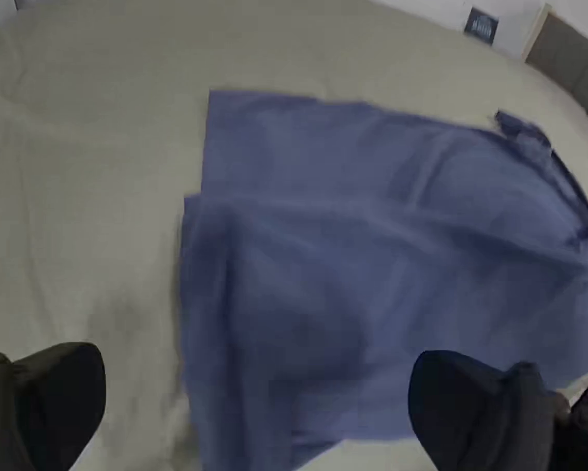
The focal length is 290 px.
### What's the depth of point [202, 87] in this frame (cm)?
28.3 centimeters

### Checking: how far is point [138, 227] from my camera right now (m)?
0.188 meters

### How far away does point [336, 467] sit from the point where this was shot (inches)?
5.5 inches

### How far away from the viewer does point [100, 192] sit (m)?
0.194 meters

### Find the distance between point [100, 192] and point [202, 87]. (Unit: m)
0.166 meters

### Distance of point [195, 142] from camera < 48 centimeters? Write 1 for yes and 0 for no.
1

